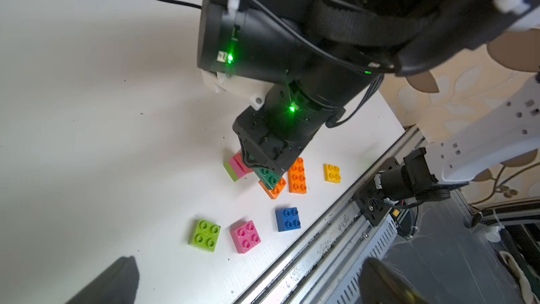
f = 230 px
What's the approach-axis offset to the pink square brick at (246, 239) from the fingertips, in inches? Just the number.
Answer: 6.5
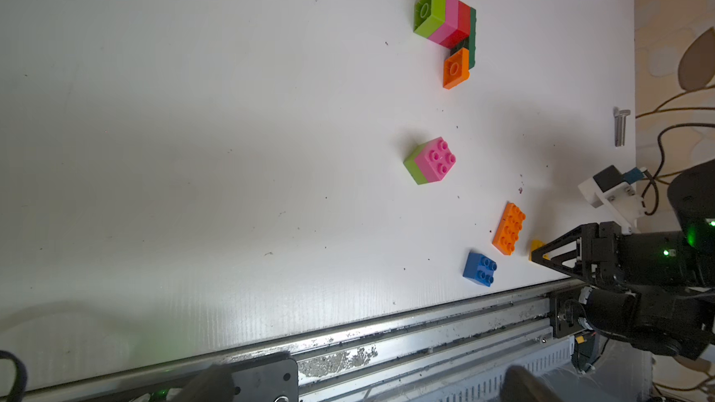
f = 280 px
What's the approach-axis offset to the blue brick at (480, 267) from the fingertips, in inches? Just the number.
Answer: 8.7
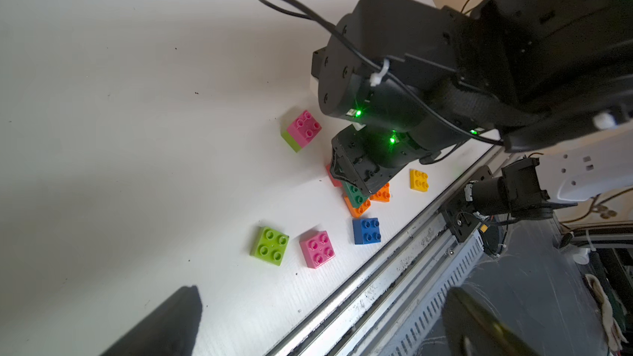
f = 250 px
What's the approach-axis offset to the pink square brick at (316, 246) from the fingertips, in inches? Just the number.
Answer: 6.2
